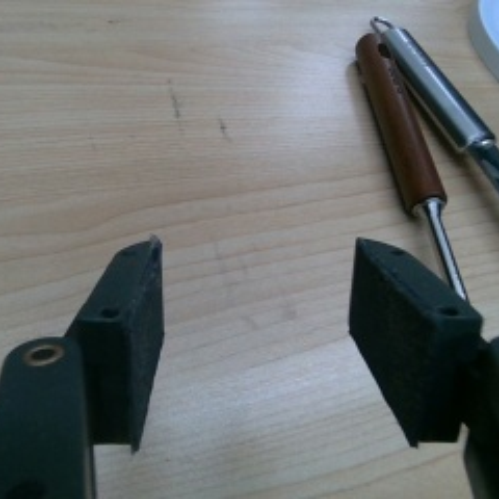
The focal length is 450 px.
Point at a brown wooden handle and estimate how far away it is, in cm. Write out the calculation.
Location: (412, 165)
Edge pixels: (380, 127), (415, 115)
Span in pixels = √((415 − 380)² + (127 − 115)²) = 37 px
Physical span ≈ 1.8 cm
Distance from the camera = focal length × physical span / span in pixels = 450 × 1.8 / 37 = 21.9 cm
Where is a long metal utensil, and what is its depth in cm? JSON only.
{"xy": [466, 132], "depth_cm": 22.6}
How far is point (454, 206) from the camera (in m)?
0.219
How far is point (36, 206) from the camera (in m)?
0.185
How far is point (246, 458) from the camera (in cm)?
14.4
